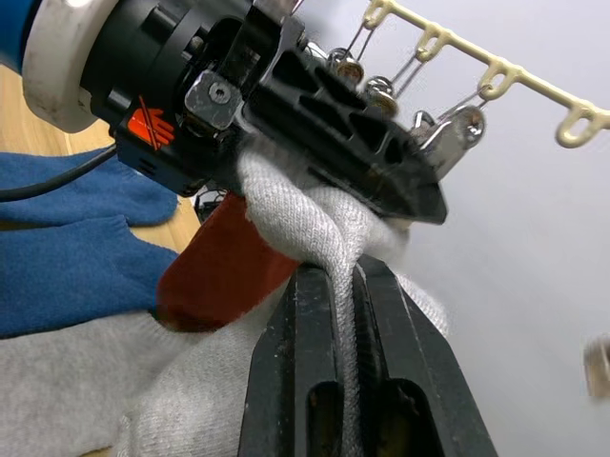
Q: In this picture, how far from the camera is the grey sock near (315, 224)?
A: 89 millimetres.
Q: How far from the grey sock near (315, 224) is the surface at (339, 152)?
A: 29 millimetres.
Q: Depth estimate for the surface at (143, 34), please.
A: 104 millimetres.
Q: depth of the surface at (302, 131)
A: 106 millimetres.
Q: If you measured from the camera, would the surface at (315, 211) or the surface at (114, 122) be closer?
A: The surface at (315, 211).
